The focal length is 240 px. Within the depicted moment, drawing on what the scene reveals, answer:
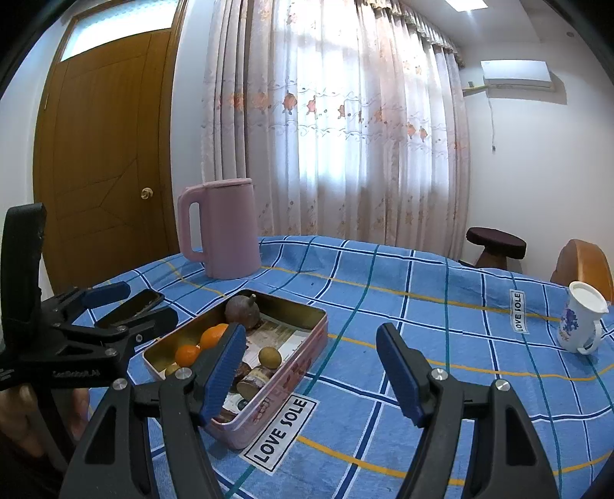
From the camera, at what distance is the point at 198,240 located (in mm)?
1008

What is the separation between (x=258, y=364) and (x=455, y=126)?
250.3 cm

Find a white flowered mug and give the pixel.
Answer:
[581, 323]

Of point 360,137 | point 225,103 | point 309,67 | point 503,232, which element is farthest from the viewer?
point 503,232

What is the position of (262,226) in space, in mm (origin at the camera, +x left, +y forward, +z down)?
(235, 1161, -189)

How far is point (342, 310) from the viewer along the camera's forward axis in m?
0.383

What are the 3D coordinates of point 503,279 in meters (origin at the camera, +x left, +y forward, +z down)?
(-0.375, 0.340, 0.030)

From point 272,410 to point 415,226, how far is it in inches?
70.93

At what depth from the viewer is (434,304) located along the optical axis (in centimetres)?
37.3

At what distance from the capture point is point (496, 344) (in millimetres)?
256

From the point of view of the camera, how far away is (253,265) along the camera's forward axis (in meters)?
0.534

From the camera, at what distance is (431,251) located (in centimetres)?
195.1

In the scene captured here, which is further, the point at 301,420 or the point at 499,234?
the point at 499,234

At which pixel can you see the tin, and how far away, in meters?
(292,369), 0.222 meters

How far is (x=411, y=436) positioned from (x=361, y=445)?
50 mm

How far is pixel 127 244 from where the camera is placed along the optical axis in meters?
0.879

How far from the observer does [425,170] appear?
5.358ft

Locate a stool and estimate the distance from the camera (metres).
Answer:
[497,244], 1.462 metres

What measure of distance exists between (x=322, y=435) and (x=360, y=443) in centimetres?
3.6

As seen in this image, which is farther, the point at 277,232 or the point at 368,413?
the point at 277,232
